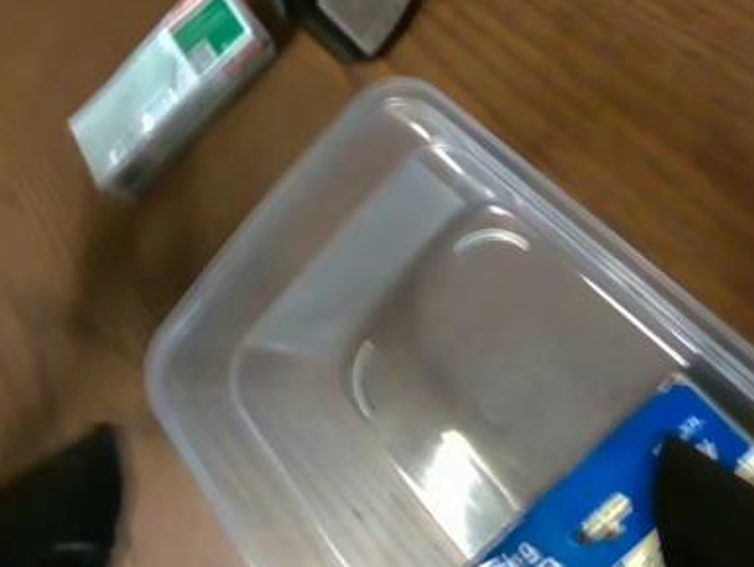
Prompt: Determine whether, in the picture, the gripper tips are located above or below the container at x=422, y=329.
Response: Below.

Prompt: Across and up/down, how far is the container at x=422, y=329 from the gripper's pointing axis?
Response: 0.6 in right, then 2.8 in down.

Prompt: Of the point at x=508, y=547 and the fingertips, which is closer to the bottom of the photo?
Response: The point at x=508, y=547.

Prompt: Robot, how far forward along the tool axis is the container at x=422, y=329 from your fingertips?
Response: Roughly 6.2 in.

